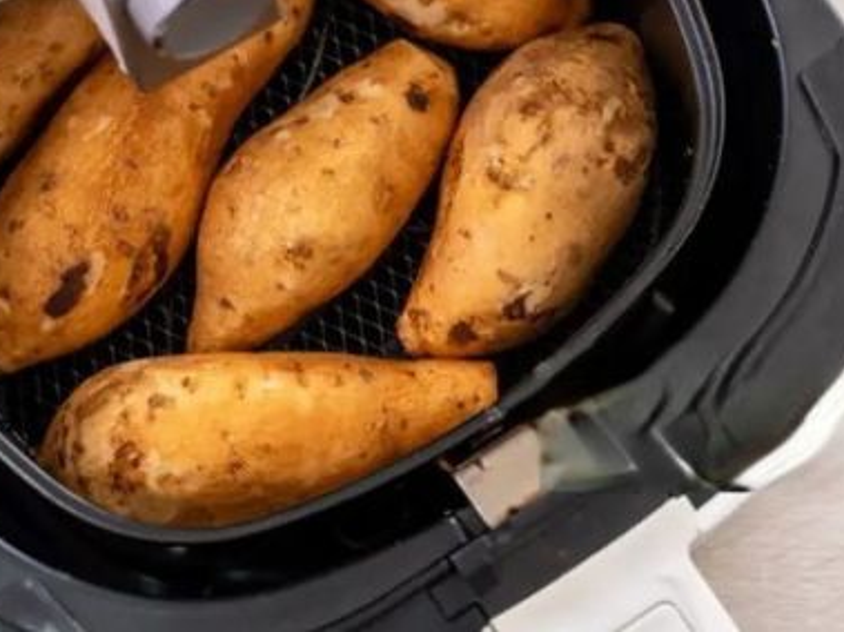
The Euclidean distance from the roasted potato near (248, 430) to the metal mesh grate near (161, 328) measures 2.5 inches.
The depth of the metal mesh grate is 28.4 inches.
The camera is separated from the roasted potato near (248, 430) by 26.2 inches.
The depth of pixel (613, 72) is 27.3 inches.
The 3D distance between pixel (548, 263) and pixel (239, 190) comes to 3.1 inches.
